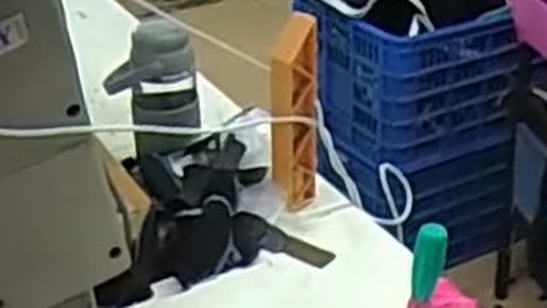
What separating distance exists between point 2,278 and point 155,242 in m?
0.185

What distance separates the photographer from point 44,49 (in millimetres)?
782

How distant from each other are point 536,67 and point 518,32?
0.136 m

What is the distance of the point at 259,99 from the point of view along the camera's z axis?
1272 millimetres

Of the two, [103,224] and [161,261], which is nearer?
[103,224]

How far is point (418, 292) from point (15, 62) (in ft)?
1.313

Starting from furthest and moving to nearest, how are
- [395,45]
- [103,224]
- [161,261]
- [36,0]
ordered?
[395,45], [161,261], [103,224], [36,0]

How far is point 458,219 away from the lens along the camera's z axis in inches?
102.90

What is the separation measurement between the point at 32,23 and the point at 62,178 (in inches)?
5.55

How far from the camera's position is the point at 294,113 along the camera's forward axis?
1.082 meters

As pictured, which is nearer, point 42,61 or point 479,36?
point 42,61

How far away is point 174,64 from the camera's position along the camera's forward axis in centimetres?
112.4

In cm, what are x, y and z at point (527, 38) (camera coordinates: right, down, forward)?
(57.4, -26.2, 223.8)

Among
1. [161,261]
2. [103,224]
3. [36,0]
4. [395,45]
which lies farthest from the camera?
[395,45]

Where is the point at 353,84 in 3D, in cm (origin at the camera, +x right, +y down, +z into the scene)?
(19.3, -16.7, 238.6)

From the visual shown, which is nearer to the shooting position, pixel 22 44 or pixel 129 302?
pixel 22 44

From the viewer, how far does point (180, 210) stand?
3.384 ft

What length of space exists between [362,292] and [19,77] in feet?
1.295

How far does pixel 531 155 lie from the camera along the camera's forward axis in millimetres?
1909

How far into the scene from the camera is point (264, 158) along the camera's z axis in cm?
115.6

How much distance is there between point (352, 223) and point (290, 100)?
0.498ft

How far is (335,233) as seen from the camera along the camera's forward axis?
1069 millimetres

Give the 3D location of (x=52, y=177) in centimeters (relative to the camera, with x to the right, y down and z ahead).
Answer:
(-18.2, 1.9, 83.1)
